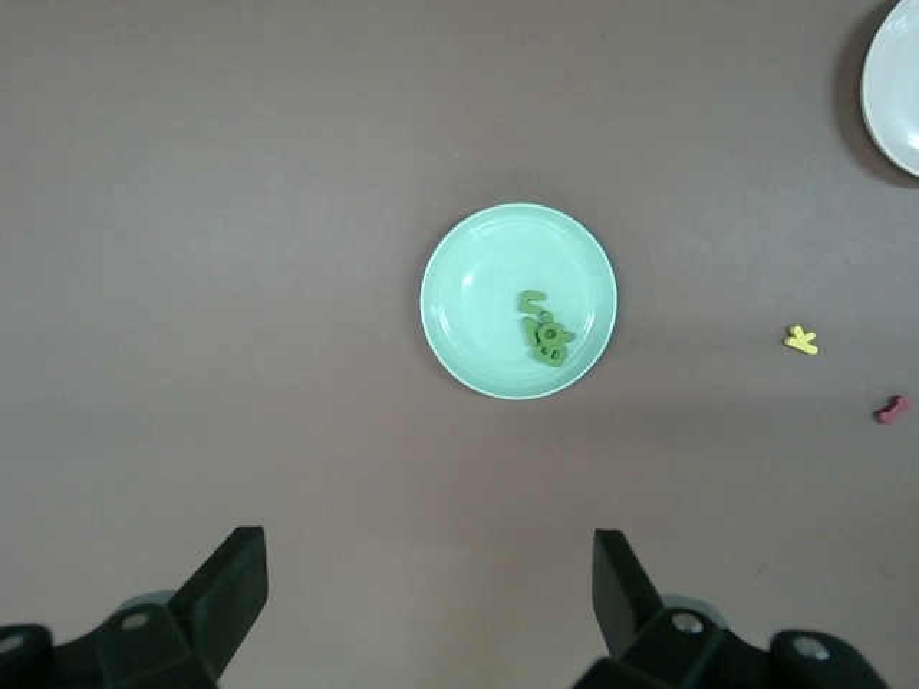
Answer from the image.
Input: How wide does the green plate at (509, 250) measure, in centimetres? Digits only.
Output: 19.9
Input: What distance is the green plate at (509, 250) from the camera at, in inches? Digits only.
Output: 22.8
